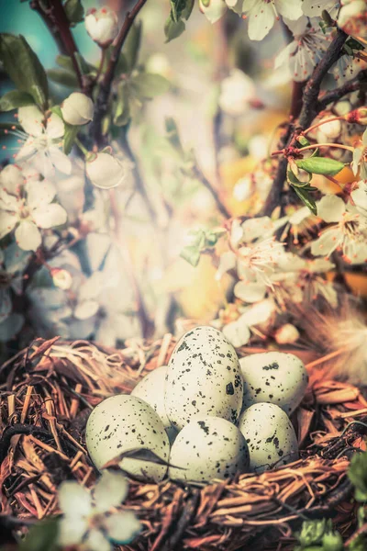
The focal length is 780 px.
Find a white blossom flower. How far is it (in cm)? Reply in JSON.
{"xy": [42, 141], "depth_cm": 25.0}
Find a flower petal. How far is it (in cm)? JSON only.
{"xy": [110, 490], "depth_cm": 19.4}
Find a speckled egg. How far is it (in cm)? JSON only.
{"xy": [203, 378], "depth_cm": 23.4}
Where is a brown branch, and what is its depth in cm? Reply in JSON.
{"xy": [303, 117], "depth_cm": 23.7}
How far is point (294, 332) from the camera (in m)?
0.277
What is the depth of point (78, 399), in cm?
25.6
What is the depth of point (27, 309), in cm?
28.6
